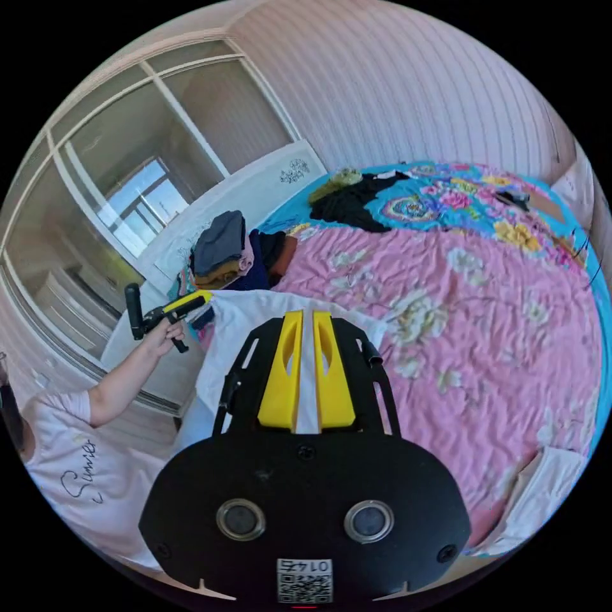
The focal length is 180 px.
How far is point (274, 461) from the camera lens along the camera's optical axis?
0.041m

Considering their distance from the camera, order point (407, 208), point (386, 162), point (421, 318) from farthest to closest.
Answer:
1. point (386, 162)
2. point (407, 208)
3. point (421, 318)

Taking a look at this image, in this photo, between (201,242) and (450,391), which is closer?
(450,391)

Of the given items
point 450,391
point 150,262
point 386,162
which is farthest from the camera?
point 386,162

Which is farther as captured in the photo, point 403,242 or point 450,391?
point 403,242

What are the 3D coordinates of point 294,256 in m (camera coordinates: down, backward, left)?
(-0.234, -0.711, 0.045)

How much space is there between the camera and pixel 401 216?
0.583 m

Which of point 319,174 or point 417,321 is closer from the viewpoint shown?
point 417,321

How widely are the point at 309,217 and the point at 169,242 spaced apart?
0.844m

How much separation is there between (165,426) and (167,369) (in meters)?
0.542

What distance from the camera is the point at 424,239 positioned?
0.463m

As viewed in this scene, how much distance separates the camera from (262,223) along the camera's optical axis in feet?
3.807

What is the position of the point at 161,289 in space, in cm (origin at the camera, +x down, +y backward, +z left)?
(-14.4, -87.2, 87.0)

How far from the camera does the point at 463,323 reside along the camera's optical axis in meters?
0.288

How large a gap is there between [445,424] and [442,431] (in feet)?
0.043

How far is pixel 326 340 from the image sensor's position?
96 millimetres

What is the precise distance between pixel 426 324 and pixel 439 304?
6.4 cm

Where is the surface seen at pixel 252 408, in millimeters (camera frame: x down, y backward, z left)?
(36, -62, 20)

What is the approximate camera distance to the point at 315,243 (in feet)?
2.314

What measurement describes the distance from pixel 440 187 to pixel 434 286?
68.0 centimetres

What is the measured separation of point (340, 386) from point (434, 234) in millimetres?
630

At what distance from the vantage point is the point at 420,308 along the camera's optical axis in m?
0.363

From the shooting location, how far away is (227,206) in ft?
3.241
